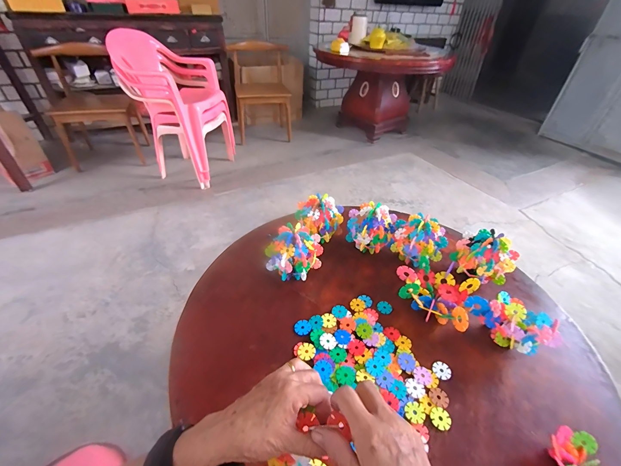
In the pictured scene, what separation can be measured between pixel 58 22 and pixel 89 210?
1.22 m

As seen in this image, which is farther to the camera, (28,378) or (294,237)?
(28,378)

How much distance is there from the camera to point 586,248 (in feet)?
4.70

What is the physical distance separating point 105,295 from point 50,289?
233mm

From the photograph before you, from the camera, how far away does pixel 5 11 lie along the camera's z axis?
169.0 cm

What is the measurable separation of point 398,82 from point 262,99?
1096mm

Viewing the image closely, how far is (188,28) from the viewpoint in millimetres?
2033

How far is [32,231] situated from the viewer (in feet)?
4.74

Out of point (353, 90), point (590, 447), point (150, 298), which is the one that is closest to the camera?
point (590, 447)

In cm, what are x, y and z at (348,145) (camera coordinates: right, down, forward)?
(32.3, -73.0, 238.2)

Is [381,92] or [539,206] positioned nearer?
[539,206]

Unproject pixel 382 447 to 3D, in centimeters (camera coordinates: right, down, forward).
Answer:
(6.0, 18.0, 23.9)

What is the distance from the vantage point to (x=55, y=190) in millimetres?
1717

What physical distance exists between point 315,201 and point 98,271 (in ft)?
3.87

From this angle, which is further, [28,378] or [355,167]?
[355,167]

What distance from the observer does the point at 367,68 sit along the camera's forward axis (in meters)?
2.07

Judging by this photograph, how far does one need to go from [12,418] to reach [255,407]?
108.6 cm

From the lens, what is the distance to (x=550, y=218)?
1.65m

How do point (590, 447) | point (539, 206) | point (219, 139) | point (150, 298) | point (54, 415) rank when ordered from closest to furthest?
point (590, 447) → point (54, 415) → point (150, 298) → point (539, 206) → point (219, 139)

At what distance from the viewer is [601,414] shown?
1.499 ft

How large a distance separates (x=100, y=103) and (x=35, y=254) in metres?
1.25

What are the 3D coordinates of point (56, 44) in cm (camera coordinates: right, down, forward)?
(-157.7, -116.9, 176.1)

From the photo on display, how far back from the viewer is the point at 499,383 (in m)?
0.49
